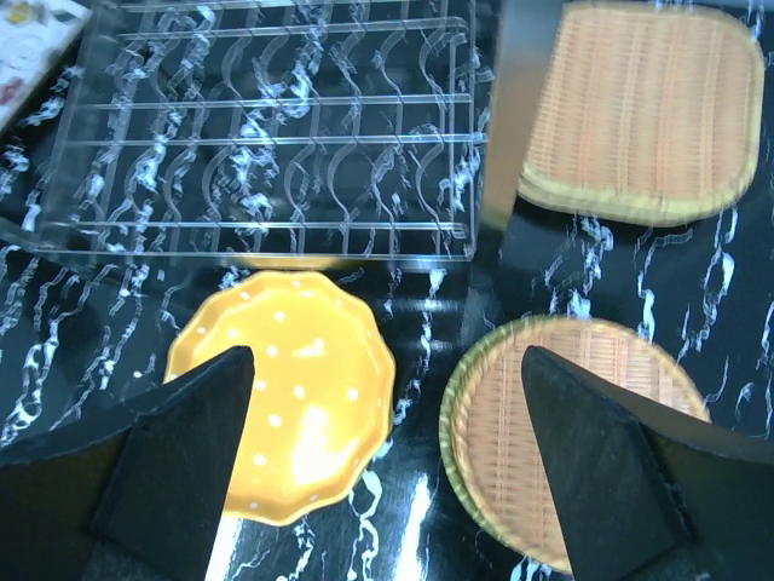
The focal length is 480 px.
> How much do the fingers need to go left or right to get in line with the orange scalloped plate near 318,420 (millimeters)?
Left by 55 millimetres
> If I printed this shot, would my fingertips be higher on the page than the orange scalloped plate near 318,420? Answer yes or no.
Yes
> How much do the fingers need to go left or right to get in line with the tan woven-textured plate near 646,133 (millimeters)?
Right by 222 millimetres
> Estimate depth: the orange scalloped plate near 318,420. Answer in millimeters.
371 millimetres
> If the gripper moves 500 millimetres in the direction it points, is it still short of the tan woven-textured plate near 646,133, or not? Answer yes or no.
No
